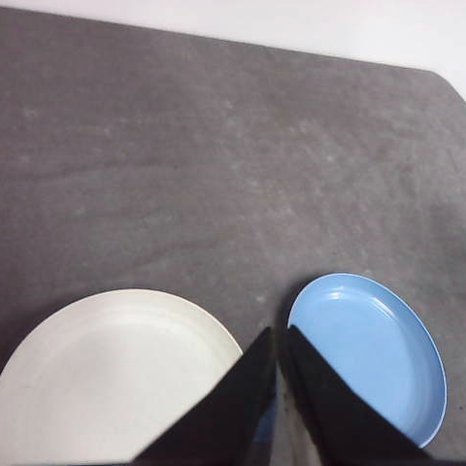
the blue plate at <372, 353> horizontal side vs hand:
right
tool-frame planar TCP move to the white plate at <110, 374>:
left by 14.7 cm and down by 17.4 cm
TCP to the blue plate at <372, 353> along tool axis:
31.9 cm
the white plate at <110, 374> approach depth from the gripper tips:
20.6 cm
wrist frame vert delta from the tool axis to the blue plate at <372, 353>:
down by 23.5 cm
